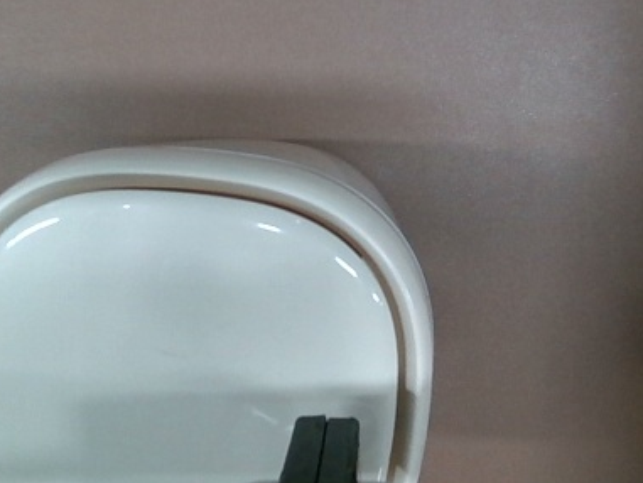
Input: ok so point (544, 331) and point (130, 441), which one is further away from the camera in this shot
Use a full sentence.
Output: Of point (544, 331) and point (130, 441), the more distant from the viewpoint is point (544, 331).
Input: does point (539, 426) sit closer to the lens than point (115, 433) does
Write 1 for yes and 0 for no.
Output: 0
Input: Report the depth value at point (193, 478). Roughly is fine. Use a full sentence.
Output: The distance between the lens and point (193, 478) is 7 inches.
